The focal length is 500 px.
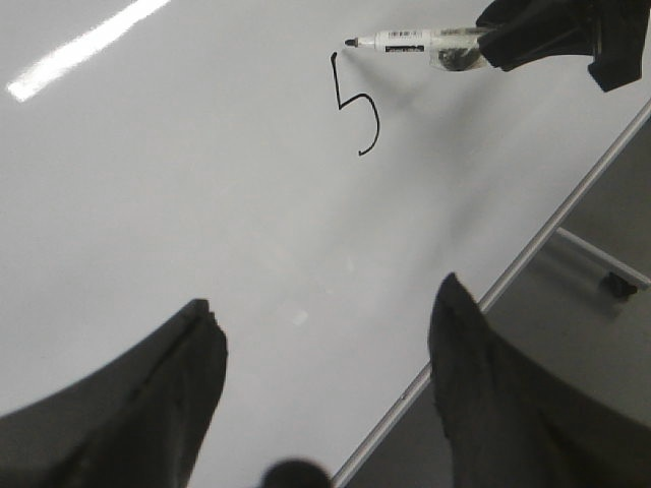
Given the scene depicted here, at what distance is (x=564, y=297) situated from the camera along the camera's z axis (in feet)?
4.072

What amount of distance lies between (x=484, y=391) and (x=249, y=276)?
0.970 ft

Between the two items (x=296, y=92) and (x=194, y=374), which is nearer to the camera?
(x=194, y=374)

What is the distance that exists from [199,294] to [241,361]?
65 millimetres

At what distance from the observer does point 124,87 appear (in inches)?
11.95

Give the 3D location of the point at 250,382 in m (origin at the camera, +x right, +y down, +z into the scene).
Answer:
(-0.058, 0.124, 0.385)

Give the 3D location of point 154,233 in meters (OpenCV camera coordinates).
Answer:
(-0.113, 0.008, 0.328)

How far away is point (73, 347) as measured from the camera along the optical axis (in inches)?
12.33

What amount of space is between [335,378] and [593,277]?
3.478 feet

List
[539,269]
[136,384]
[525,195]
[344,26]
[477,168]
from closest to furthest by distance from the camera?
1. [136,384]
2. [344,26]
3. [477,168]
4. [525,195]
5. [539,269]

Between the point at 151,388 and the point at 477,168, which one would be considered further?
the point at 477,168

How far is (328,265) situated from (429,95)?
6.79 inches

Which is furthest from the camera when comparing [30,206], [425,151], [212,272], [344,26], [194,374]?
[425,151]

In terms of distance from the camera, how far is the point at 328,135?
0.387 metres

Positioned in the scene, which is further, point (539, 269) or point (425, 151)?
point (539, 269)

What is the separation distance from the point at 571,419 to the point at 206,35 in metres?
0.315

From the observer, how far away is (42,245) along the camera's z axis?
0.294 metres

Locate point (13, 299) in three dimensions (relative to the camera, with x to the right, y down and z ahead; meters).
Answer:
(-0.181, 0.045, 0.292)

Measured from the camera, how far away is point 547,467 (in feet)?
0.211

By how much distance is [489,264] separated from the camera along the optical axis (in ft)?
1.687

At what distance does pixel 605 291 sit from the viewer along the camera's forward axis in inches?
48.60

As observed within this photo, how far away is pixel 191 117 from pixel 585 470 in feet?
1.012

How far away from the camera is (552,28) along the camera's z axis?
29.7 centimetres
